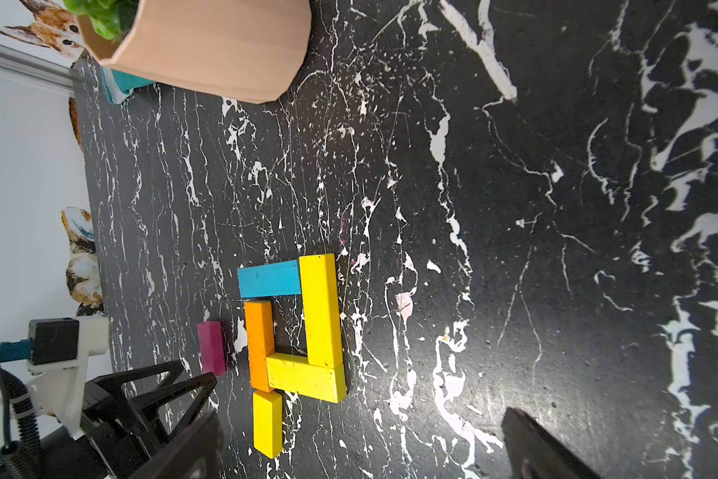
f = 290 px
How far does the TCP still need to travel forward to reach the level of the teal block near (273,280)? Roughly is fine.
about 18 cm
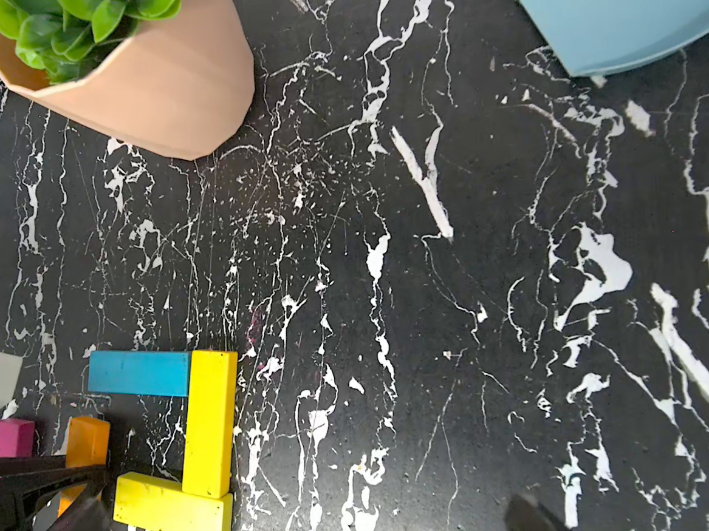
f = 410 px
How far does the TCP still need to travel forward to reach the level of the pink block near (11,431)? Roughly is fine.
about 19 cm
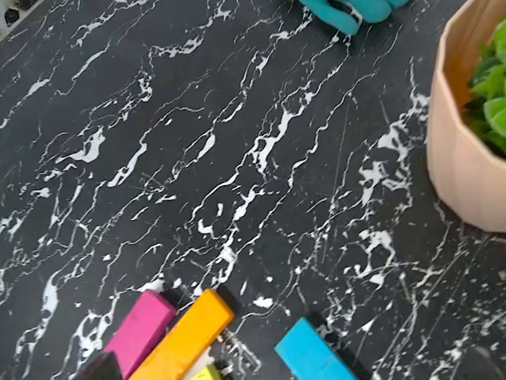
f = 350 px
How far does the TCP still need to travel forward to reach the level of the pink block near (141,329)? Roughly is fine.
about 13 cm
